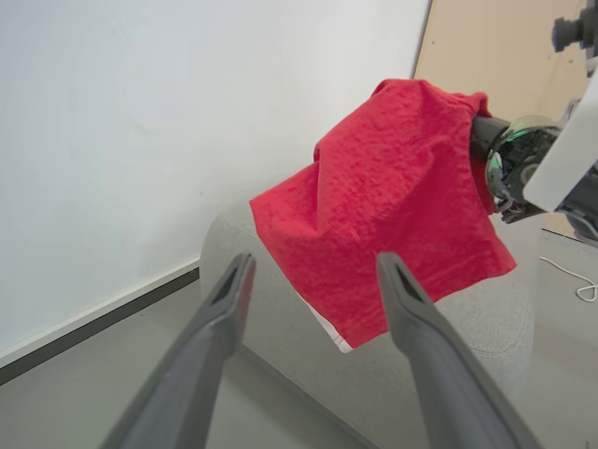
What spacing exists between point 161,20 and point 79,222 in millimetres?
413

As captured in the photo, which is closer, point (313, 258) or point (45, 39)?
point (313, 258)

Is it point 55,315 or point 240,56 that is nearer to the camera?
point 55,315

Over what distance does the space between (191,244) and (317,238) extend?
69.8 centimetres

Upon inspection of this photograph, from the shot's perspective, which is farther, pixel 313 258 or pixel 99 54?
pixel 99 54

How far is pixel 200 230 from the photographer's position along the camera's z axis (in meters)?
0.831

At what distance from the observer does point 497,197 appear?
0.192 metres

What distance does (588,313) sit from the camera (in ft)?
3.195

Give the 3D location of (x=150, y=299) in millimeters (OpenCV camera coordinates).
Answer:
(-376, 189, 770)

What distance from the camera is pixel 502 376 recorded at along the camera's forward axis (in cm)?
35.0

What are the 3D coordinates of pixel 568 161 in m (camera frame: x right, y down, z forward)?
(0.135, -0.032, 0.146)

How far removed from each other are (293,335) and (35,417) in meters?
0.506

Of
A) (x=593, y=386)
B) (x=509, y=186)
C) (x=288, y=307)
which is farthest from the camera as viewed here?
(x=593, y=386)

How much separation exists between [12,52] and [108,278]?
43.7 centimetres

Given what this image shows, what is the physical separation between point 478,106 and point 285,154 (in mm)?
860

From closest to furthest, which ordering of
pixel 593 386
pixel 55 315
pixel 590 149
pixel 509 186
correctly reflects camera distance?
pixel 590 149 < pixel 509 186 < pixel 55 315 < pixel 593 386

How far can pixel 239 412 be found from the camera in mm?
573

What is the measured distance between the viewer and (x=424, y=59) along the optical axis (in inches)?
53.77

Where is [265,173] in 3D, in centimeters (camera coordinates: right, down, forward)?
(-10.5, -16.1, 96.7)

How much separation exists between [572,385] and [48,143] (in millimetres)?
1283

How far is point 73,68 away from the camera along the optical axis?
19.78 inches

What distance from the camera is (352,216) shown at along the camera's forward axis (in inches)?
7.79

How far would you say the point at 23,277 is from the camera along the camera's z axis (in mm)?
538
